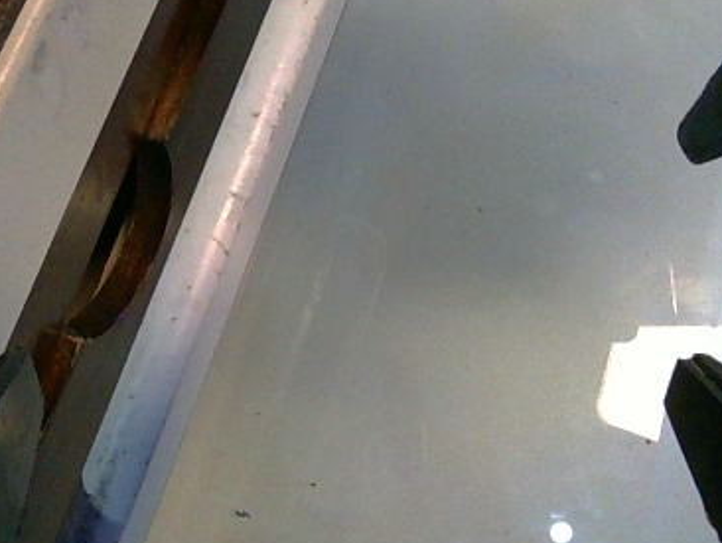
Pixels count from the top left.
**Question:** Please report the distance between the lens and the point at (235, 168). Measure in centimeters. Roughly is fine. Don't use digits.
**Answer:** Ten centimetres

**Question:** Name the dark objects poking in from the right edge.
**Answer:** Black gripper fingers

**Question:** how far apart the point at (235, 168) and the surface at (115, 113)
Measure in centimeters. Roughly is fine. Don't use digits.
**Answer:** Four centimetres

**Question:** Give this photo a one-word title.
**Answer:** Surface

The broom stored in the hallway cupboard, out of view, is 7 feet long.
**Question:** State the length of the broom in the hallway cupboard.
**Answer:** 7 feet

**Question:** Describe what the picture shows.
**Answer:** A close view of a smooth, pale grey surface with a rounded, shiny edge beside a dark brown gap, with black gripper tips at the right.

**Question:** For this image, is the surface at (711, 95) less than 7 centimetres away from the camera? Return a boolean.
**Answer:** False

